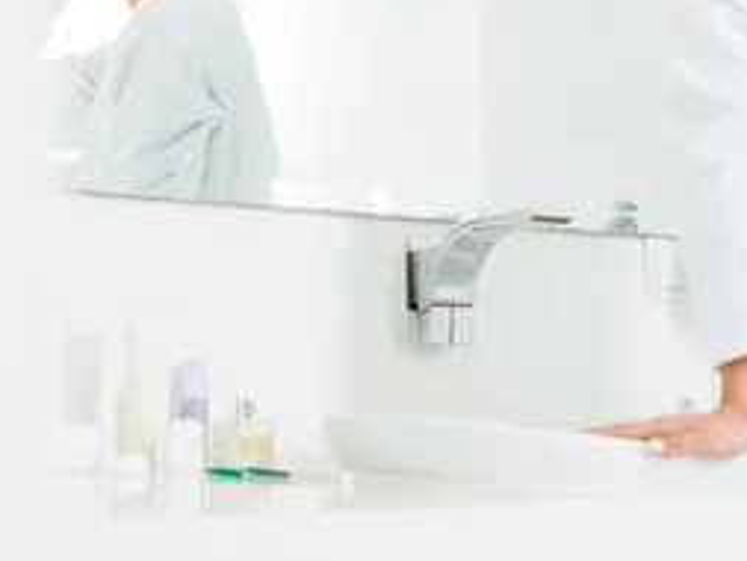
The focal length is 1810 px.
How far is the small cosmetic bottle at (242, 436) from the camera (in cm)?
168.1
